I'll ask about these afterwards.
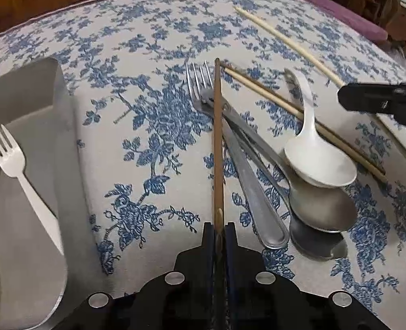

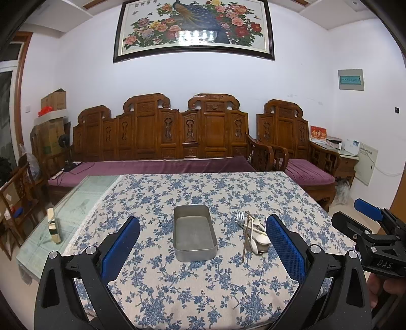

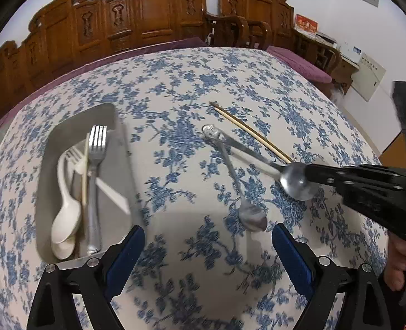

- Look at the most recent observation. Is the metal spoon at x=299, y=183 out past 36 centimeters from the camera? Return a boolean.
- False
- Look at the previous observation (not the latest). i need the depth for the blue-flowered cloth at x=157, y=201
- 66.8 centimeters.
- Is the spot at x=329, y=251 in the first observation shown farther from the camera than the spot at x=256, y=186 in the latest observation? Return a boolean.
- False
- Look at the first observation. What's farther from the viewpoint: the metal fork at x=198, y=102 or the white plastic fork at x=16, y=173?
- The metal fork.
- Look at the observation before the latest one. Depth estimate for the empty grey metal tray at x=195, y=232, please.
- 49.9 centimeters.
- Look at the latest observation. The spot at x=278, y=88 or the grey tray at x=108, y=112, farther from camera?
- The spot at x=278, y=88.
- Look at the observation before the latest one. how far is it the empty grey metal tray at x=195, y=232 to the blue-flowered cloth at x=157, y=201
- 25.5 centimeters.
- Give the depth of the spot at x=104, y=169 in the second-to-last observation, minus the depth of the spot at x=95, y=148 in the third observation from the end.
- 110.2 centimeters.
